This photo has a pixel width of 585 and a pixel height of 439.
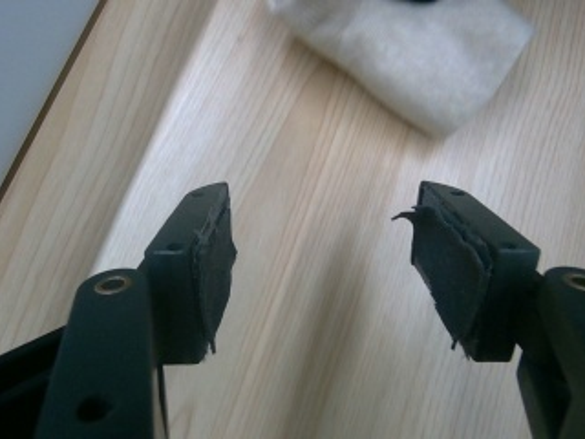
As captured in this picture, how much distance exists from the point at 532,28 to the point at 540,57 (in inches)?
0.46

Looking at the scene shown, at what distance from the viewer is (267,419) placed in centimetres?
12.9

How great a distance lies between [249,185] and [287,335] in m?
0.06

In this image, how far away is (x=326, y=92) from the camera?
15.5cm

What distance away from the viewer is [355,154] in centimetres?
14.9

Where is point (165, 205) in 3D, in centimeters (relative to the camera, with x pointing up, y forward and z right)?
(0.5, 14.7, -4.7)

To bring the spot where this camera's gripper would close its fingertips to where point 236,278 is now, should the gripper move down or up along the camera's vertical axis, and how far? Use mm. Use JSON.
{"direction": "down", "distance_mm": 25}

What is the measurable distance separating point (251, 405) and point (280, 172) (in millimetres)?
81

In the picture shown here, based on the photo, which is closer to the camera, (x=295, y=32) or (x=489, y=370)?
(x=489, y=370)

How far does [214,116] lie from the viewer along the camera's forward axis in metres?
0.15

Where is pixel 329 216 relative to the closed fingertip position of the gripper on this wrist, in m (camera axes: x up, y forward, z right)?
(-0.004, 0.036, 0.008)

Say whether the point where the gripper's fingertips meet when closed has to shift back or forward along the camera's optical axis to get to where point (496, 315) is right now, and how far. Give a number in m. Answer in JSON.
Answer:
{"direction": "back", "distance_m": 0.047}

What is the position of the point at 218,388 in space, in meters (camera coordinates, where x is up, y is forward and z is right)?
(-0.056, 0.132, -0.025)

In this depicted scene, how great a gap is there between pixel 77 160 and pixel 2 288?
0.174 feet

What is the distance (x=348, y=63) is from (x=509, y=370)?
0.12 meters

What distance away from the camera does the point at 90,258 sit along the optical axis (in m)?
0.14

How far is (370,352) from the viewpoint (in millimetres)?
133

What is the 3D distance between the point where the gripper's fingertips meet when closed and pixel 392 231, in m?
0.05

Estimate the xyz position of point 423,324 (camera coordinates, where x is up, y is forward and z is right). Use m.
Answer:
(-0.036, 0.134, 0.044)

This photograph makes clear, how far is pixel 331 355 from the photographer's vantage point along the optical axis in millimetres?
133

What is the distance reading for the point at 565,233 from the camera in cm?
14.0

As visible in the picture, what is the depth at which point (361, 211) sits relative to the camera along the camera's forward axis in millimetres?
144
